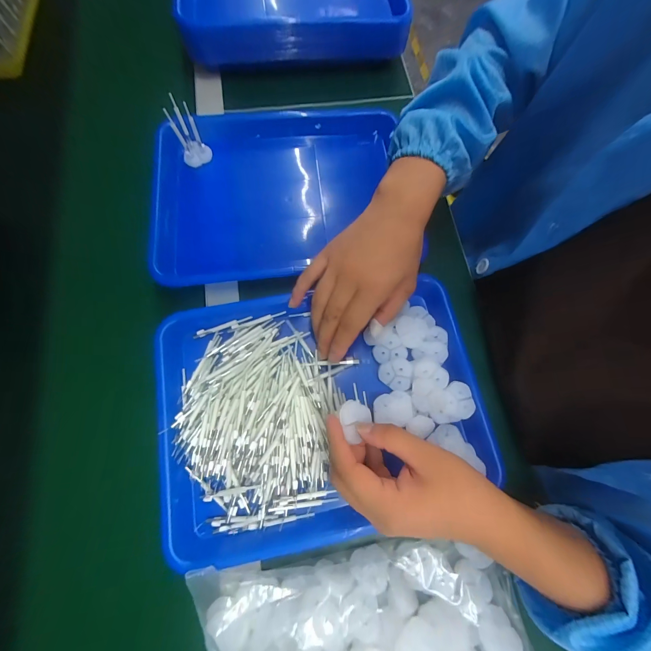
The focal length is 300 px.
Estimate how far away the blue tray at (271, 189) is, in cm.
39.1
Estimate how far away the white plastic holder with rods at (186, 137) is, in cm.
38.0
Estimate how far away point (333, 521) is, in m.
0.28
